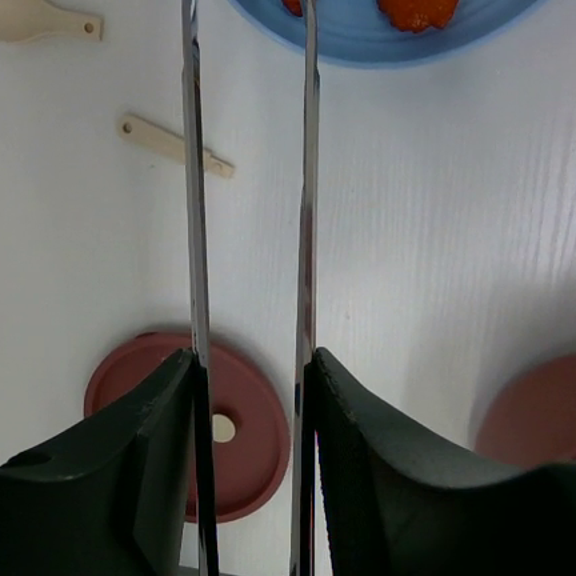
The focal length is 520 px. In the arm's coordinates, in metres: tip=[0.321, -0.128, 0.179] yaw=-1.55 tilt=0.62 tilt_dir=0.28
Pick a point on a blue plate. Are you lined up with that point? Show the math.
Blue plate: pixel (358, 36)
Going straight down, the gripper lands at: (303, 251)
Offset right in the image ≈ 0.025 m
Offset up in the image ≈ 0.110 m
Image right, in the arm's axes = (cos(yaw), sin(yaw)) = (cos(-1.55), sin(-1.55)) = (0.021, -1.000)
Image up, in the arm's axes = (-sin(yaw), cos(yaw)) = (1.000, 0.021)
Move = offset right × image right + offset up × image up = 0.025 × (0.021, -1.000) + 0.110 × (1.000, 0.021) = (0.111, -0.023) m
Target = tip + move = (0.321, -0.128) + (0.111, -0.023) = (0.432, -0.151) m
Distance to move = √(0.111² + (-0.023)²) = 0.113 m
Lined up (within 0.02 m)? 0.113 ≥ 0.02, so no
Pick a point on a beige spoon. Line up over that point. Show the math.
Beige spoon: pixel (6, 10)
Going straight down, the gripper lands at: (303, 251)
Offset right in the image ≈ -0.164 m
Offset up in the image ≈ 0.133 m
Image right, in the arm's axes = (cos(yaw), sin(yaw)) = (cos(-1.55), sin(-1.55)) = (0.021, -1.000)
Image up, in the arm's axes = (-sin(yaw), cos(yaw)) = (1.000, 0.021)
Move = offset right × image right + offset up × image up = -0.164 × (0.021, -1.000) + 0.133 × (1.000, 0.021) = (0.130, 0.167) m
Target = tip + move = (0.321, -0.128) + (0.130, 0.167) = (0.451, 0.039) m
Distance to move = √(0.130² + 0.167²) = 0.212 m
Lined up before the move (within 0.02 m)? 0.212 ≥ 0.02, so no
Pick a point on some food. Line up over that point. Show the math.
Food: pixel (418, 0)
Going straight down, the gripper lands at: (303, 251)
Offset right in the image ≈ 0.052 m
Offset up in the image ≈ 0.124 m
Image right, in the arm's axes = (cos(yaw), sin(yaw)) = (cos(-1.55), sin(-1.55)) = (0.021, -1.000)
Image up, in the arm's axes = (-sin(yaw), cos(yaw)) = (1.000, 0.021)
Move = offset right × image right + offset up × image up = 0.052 × (0.021, -1.000) + 0.124 × (1.000, 0.021) = (0.125, -0.049) m
Target = tip + move = (0.321, -0.128) + (0.125, -0.049) = (0.446, -0.177) m
Distance to move = √(0.125² + (-0.049)²) = 0.134 m
Lined up before the move (within 0.02 m)? 0.134 ≥ 0.02, so no
